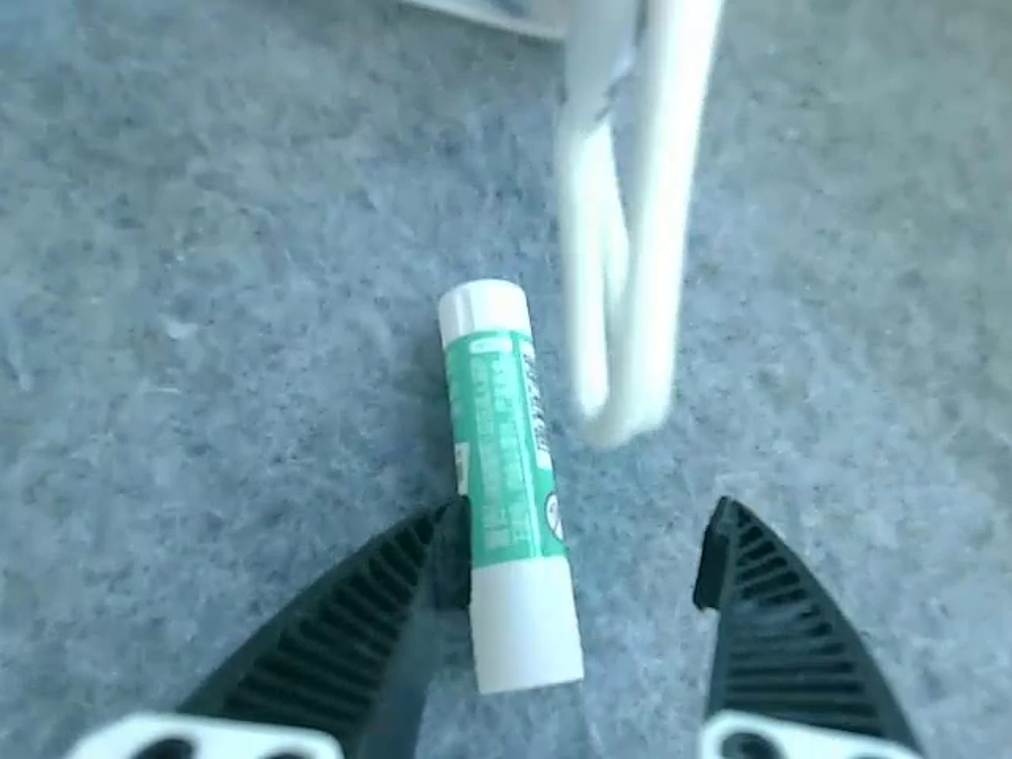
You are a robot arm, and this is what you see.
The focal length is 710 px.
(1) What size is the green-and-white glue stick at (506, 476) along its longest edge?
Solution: I make the green-and-white glue stick at (506, 476) about 81 millimetres.
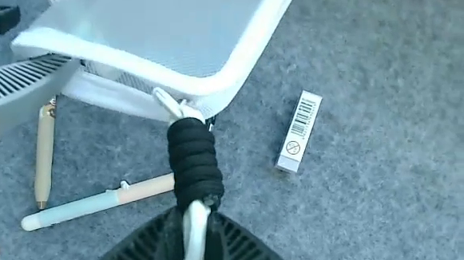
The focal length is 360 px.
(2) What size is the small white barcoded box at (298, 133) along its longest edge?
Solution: I make the small white barcoded box at (298, 133) about 61 millimetres.
